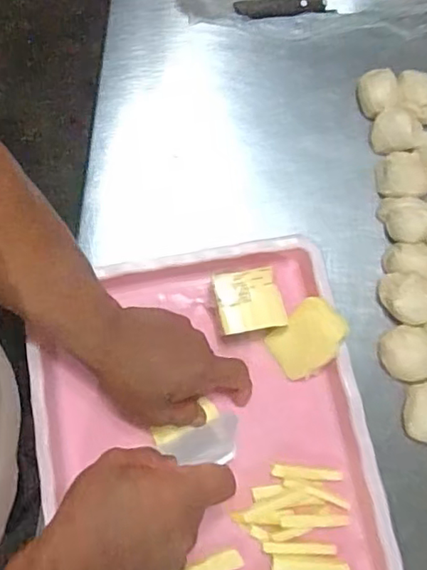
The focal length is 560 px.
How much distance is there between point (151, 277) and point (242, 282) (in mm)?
89

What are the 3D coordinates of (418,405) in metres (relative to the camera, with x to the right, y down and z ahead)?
(0.170, 0.096, 0.534)

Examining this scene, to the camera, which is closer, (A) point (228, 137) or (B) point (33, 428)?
(B) point (33, 428)

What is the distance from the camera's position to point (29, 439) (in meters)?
0.488

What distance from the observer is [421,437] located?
0.534m

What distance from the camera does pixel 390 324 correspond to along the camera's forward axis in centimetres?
56.5

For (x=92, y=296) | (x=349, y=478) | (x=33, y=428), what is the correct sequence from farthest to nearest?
(x=349, y=478)
(x=33, y=428)
(x=92, y=296)

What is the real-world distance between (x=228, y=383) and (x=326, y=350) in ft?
0.304

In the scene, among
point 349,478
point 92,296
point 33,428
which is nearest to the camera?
point 92,296

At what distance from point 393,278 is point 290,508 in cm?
22.0

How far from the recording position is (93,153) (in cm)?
55.9

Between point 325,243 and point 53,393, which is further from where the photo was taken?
point 325,243

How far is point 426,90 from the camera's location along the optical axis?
1.859 feet

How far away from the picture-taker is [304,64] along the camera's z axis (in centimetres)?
57.8

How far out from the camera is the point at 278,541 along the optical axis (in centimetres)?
52.2

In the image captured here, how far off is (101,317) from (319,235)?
250 mm

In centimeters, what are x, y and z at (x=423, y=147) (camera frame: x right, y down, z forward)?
(19.8, -13.6, 55.8)

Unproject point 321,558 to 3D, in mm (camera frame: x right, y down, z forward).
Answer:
(83, 218, 526)

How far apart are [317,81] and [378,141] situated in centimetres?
8.8

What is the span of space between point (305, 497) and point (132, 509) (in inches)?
7.47

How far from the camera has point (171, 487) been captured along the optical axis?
41.0 cm

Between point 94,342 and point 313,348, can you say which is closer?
point 94,342

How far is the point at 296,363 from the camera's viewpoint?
1.752 ft
